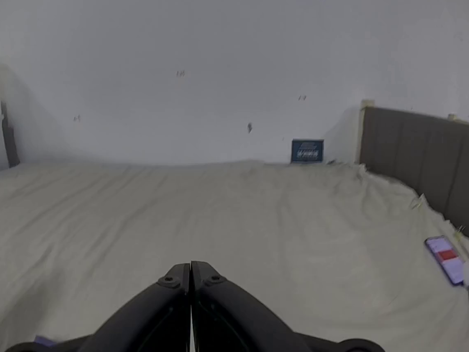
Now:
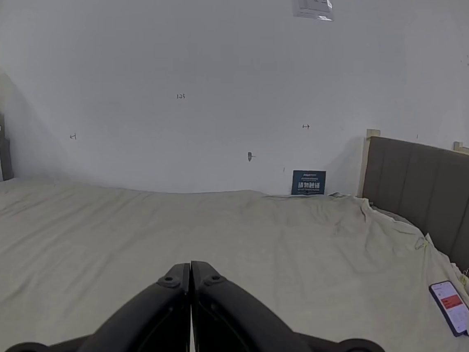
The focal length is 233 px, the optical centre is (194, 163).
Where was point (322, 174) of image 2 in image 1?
[320, 143]
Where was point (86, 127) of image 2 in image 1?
[89, 108]
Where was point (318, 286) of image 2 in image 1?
[319, 239]
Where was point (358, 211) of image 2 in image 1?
[354, 176]
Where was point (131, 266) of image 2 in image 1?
[145, 229]
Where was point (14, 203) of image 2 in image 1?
[24, 186]
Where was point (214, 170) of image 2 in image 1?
[216, 142]
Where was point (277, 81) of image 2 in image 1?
[272, 55]
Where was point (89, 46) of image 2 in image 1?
[88, 30]
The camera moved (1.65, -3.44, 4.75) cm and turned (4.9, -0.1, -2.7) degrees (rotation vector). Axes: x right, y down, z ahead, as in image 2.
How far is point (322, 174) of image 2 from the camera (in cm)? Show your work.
Match in image 1: (320, 143)
Lens distortion: too large to triangulate
Depth by eye ~ 105.0 cm
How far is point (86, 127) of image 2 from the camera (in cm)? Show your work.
Match in image 1: (89, 108)
Lens distortion: too large to triangulate
Depth by eye ~ 120.2 cm
